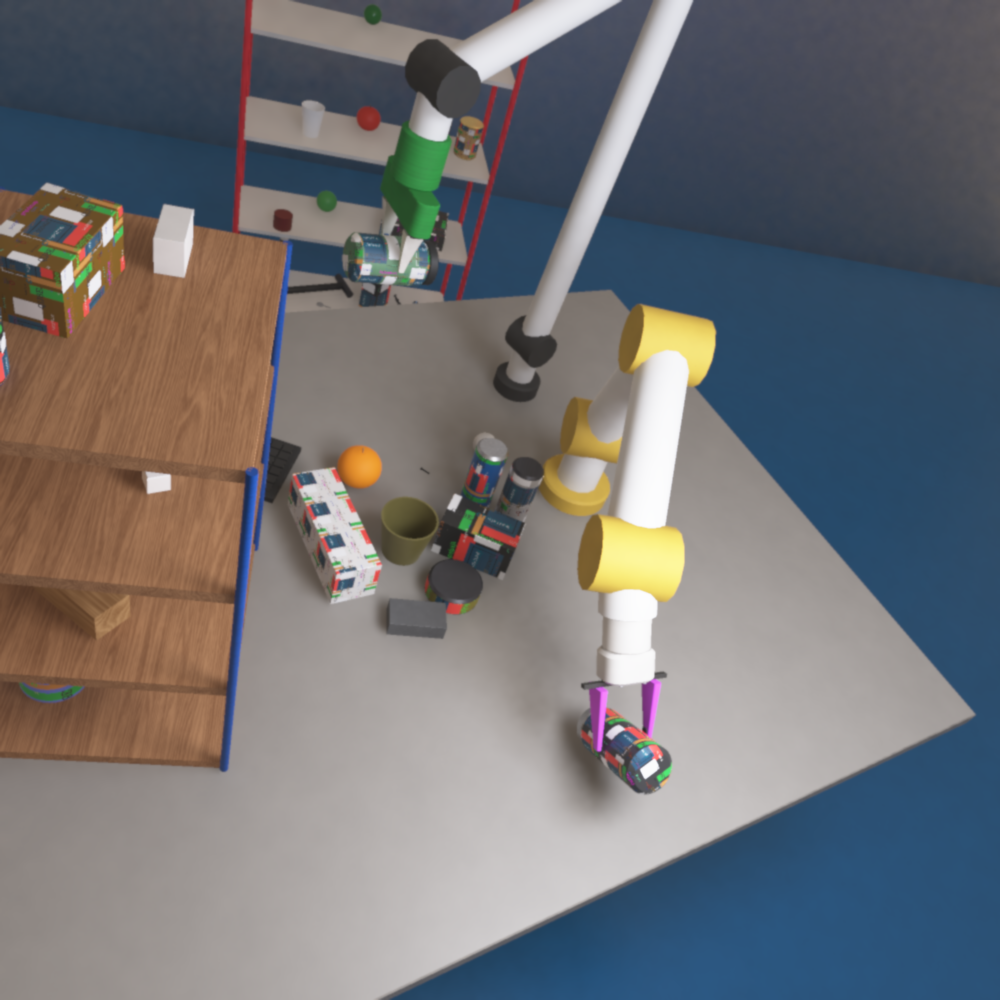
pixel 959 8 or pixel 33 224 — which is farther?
pixel 959 8

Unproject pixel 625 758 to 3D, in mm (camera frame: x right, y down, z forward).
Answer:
(154, 318, 1100)

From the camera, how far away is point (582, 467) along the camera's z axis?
4.967 ft

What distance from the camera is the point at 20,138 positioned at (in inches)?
131.39

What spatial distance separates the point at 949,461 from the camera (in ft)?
11.46

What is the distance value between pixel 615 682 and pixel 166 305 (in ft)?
2.21

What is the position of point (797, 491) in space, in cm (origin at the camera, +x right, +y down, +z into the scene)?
(103.4, -3.0, 310.6)

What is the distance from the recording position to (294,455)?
1.47m

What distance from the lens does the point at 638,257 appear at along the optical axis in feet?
13.02

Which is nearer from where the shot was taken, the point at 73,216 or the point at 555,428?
the point at 73,216

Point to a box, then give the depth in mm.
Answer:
(333, 535), 1298 mm

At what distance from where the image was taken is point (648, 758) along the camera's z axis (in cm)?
109.1

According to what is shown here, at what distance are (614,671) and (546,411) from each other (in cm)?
73.9

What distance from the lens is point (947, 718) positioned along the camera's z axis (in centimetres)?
146.6

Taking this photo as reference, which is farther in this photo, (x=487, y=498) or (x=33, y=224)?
(x=487, y=498)

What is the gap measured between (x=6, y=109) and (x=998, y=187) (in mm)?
4412

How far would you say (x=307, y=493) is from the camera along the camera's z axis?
1340 mm

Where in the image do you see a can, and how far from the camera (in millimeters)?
(485,471), 1427 millimeters

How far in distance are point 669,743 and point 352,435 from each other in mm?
732
